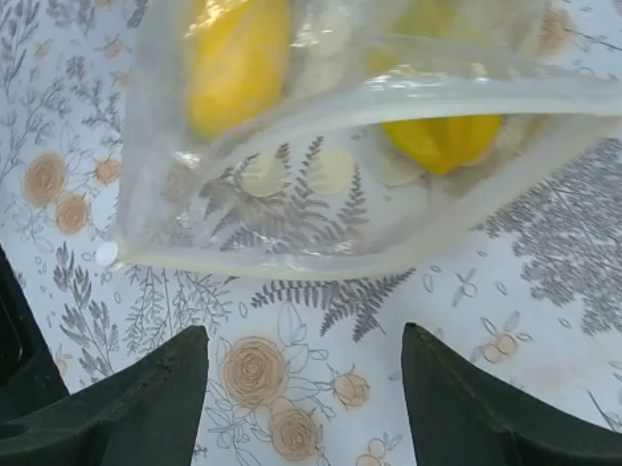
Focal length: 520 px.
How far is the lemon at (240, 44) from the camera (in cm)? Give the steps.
True span ≈ 5.7 cm
Opposite edges: (189, 44), (289, 44)
Span in pixels = 289 − 189 = 100 px
Depth = focal length × true span ÷ span in pixels = 520 × 5.7 ÷ 100 = 29.6 cm
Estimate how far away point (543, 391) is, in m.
0.242
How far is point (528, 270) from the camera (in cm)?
25.3
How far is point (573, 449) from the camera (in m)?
0.065
